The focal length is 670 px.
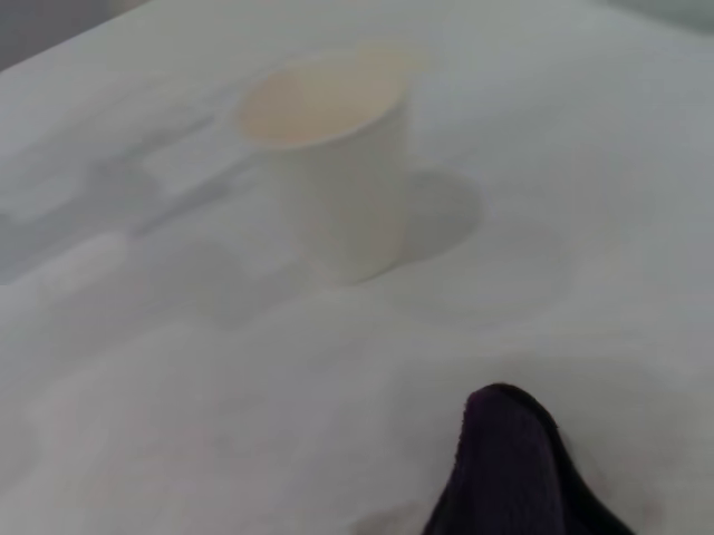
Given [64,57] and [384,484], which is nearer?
[384,484]

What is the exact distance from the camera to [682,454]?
22.9cm

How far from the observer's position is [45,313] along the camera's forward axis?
1.159ft

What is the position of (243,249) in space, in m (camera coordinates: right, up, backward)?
(-0.064, 0.011, -0.355)

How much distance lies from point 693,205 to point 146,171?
1.029ft

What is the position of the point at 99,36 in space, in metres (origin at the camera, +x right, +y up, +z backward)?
(-0.238, 0.210, -0.613)

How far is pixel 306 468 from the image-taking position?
0.256 m

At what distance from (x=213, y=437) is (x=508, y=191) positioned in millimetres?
184

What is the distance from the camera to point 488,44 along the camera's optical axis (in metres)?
0.450

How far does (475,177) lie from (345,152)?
0.122 meters

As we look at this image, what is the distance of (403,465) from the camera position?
248 mm

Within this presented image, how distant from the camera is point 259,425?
0.900 feet

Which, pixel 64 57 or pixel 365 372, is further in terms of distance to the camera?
pixel 64 57

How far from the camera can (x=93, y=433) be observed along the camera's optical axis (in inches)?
11.43

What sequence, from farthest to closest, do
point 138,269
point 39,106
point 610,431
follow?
1. point 39,106
2. point 138,269
3. point 610,431

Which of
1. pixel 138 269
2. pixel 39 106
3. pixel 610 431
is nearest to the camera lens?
pixel 610 431

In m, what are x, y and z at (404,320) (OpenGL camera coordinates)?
(0.018, -0.023, -0.296)

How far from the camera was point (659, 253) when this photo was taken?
0.292 m

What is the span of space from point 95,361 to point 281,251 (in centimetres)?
10.3

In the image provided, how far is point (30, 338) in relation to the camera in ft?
1.122

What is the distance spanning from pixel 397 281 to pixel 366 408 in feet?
0.227

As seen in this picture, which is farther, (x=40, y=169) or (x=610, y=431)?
(x=40, y=169)

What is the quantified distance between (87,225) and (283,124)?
0.172 metres
